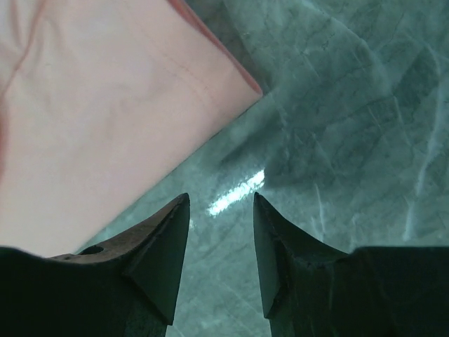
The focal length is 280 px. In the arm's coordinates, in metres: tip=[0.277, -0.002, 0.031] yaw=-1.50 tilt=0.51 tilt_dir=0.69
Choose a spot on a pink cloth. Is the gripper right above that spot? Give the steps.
Pink cloth: pixel (116, 87)
Spot straight below the gripper: (230, 184)
Gap right in the picture ≈ -0.067 m
Gap up in the picture ≈ 0.055 m
Picture right, in the arm's axes = (cos(yaw), sin(yaw)) = (cos(-1.50), sin(-1.50)) = (0.071, -0.997)
Picture up, in the arm's axes = (-sin(yaw), cos(yaw)) = (0.997, 0.071)
Move = gap right × picture right + gap up × picture up = -0.067 × (0.071, -0.997) + 0.055 × (0.997, 0.071) = (0.050, 0.071) m
New position = tip + move = (0.277, -0.002) + (0.050, 0.071) = (0.327, 0.069) m
Length of the move = √(0.050² + 0.071²) = 0.087 m
Lined up (within 0.02 m)? 0.087 ≥ 0.02, so no
